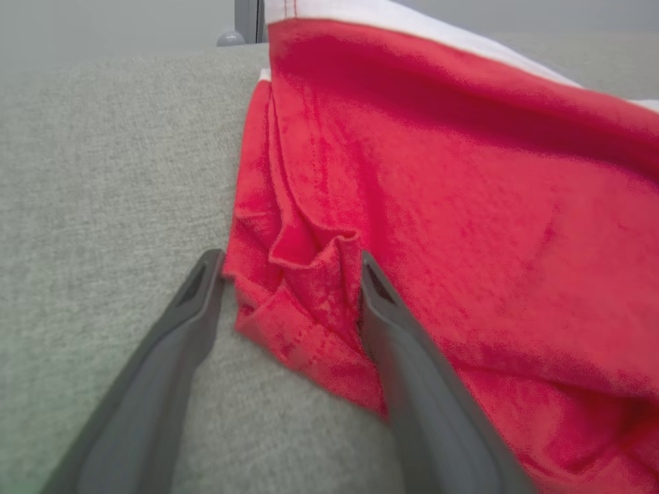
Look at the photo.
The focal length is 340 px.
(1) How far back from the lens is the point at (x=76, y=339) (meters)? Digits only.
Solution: 0.07
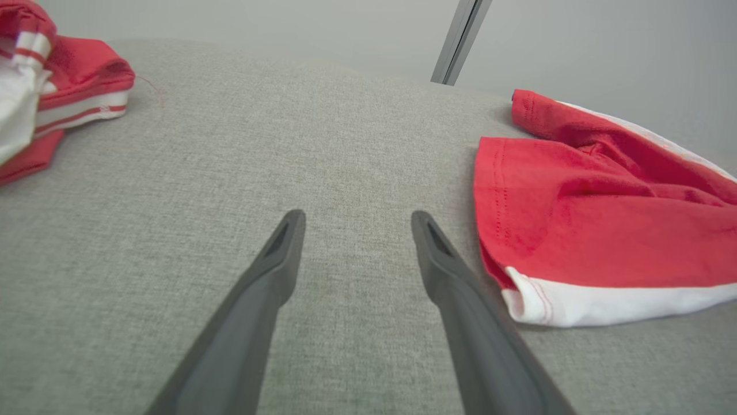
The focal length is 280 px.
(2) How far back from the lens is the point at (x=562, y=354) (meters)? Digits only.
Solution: 0.13
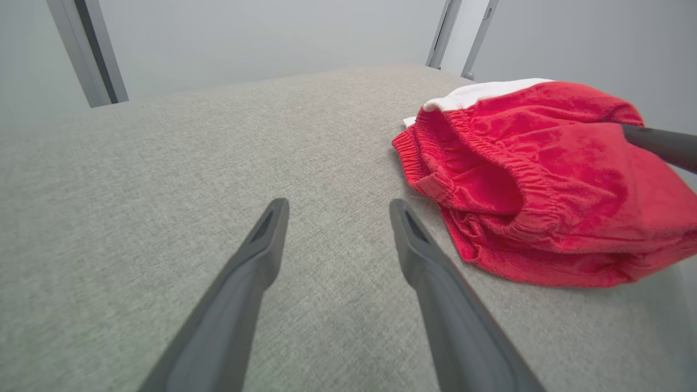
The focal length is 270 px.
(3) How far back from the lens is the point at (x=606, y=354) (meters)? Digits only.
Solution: 0.13
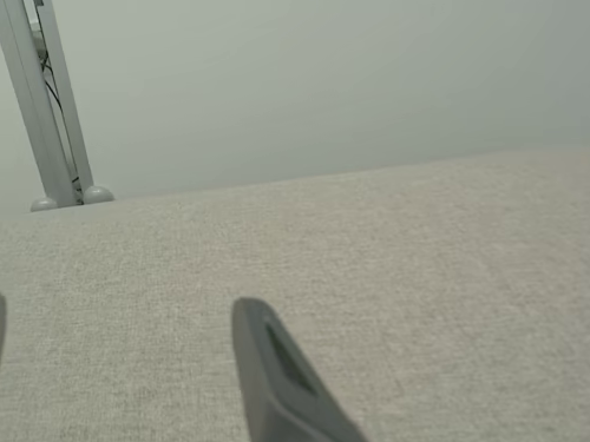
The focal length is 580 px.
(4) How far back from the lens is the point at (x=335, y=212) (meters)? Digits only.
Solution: 0.38
